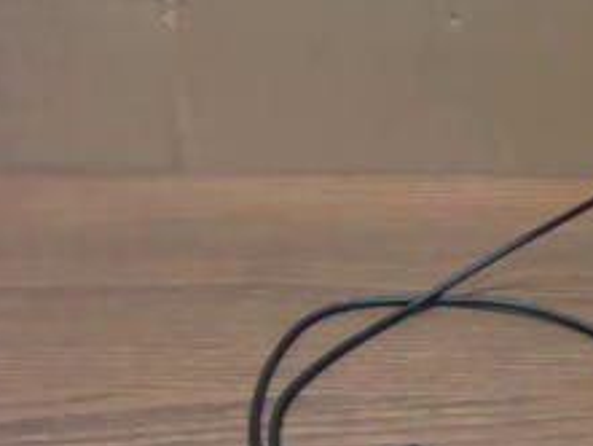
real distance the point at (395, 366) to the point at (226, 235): 7.0 inches.
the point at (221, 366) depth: 17.3 inches.
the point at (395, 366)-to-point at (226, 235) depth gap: 5.5 inches.
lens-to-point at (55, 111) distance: 26.1 inches.
